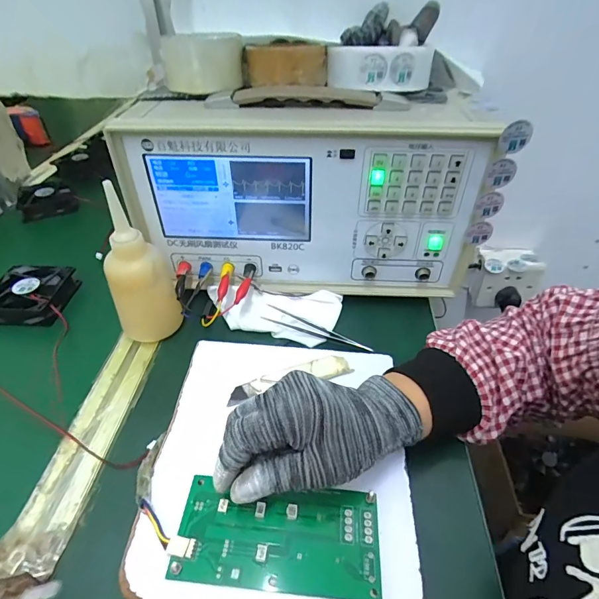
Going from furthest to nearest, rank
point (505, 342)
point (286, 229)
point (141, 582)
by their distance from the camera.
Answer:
point (286, 229) > point (505, 342) > point (141, 582)

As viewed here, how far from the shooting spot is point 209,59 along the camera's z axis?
0.371 m

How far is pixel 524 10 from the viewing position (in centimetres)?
28.6

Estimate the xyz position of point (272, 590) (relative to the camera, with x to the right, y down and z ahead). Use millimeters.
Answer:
(-17, 181, 242)

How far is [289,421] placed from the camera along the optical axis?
0.248m

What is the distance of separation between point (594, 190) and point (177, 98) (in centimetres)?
54.8

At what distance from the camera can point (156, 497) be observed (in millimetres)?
276

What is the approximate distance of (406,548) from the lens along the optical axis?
26.1 centimetres

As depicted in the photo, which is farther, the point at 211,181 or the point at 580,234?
the point at 580,234

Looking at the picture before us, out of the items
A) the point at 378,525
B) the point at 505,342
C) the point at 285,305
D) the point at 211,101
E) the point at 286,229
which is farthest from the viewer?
the point at 286,229

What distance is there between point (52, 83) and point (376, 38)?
0.418 meters

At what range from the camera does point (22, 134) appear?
31.35 inches

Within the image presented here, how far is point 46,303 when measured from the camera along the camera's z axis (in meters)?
0.430

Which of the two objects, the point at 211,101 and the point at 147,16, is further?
the point at 147,16

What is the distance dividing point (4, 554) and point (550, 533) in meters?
0.351

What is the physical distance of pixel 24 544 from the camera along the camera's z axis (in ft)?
0.880

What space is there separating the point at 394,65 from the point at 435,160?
4.14 inches

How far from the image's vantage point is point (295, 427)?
248 millimetres

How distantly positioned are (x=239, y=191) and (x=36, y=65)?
1.166ft

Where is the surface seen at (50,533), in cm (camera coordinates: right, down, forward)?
(-17.7, 16.7, 27.6)

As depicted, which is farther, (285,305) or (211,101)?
(285,305)

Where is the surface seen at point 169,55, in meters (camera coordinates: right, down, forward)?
(-0.127, -0.238, 0.380)

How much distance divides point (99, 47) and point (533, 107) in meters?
0.514
